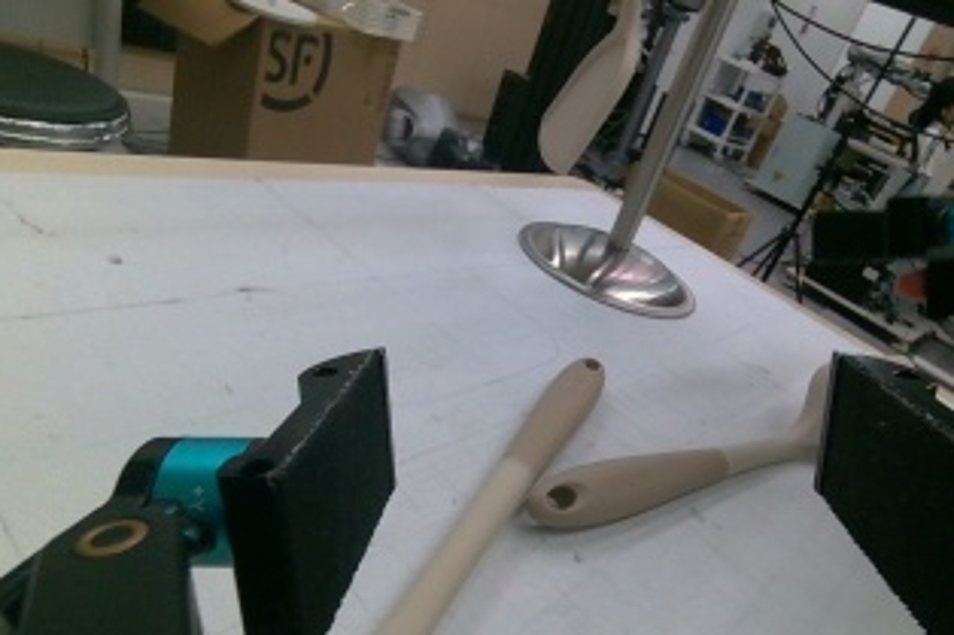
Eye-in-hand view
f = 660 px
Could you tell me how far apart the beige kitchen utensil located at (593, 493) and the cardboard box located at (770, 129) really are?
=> 187.8 inches.
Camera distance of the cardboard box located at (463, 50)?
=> 123.1 inches.
